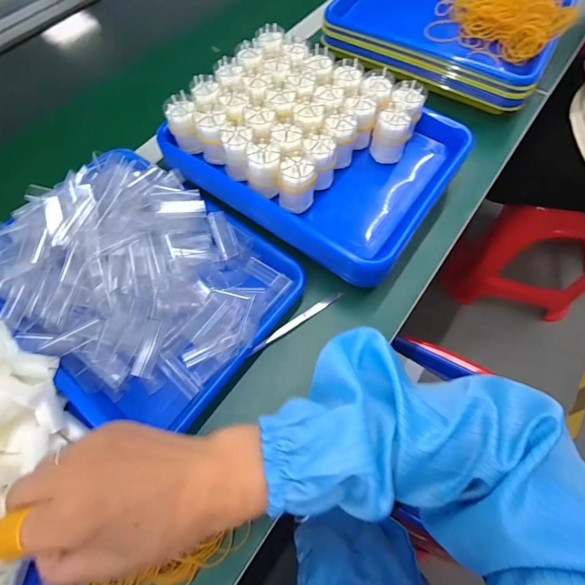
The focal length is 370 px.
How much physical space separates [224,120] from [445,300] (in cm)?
103.1

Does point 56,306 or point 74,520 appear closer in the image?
point 74,520

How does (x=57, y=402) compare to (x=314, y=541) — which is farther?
(x=314, y=541)

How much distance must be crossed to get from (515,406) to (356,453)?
12.8 cm

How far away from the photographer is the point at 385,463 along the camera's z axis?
231mm

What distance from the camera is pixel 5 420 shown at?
313 millimetres

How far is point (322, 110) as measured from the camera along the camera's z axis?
0.415 metres

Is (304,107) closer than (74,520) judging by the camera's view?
No

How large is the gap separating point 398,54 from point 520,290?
3.794ft

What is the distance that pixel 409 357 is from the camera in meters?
0.629

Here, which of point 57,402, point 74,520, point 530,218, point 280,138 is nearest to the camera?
point 74,520

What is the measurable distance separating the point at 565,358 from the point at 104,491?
1.314 metres

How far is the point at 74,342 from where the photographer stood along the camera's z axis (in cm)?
36.0

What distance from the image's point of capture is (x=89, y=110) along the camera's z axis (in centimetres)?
102.0

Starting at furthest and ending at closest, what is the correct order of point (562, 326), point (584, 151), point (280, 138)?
point (562, 326) > point (584, 151) > point (280, 138)

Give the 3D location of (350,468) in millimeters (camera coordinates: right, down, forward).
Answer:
(32, 98, 214)

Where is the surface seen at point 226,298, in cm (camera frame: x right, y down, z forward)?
(-7.1, 0.4, 38.8)

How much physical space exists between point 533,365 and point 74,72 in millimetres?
1610

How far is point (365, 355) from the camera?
29.2cm

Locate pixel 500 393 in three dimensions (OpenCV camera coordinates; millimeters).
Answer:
(150, 72, 275)

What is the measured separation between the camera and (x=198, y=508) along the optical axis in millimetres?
214

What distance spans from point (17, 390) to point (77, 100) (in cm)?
99.4

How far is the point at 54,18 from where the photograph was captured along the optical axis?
31.79 inches
